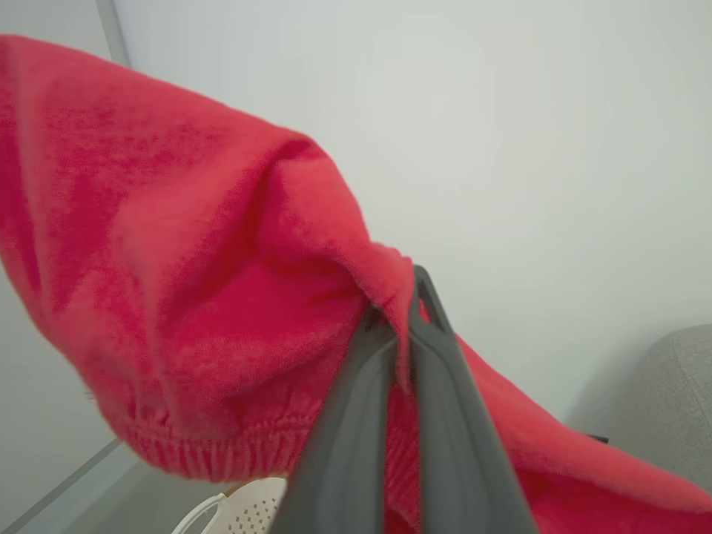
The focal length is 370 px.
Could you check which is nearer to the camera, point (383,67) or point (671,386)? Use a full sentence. Of point (383,67) and point (671,386), the camera is closer to point (671,386).
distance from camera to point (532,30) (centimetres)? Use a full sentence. From the lens, point (532,30) is about 39.6 cm away.
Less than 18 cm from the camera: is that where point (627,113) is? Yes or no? no
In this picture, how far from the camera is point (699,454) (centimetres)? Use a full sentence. The distance from the camera to point (699,454) is 27.7 cm.
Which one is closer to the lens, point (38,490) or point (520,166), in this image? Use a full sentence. Comparing how far point (38,490) and point (520,166) are from the camera, the nearer is point (520,166).
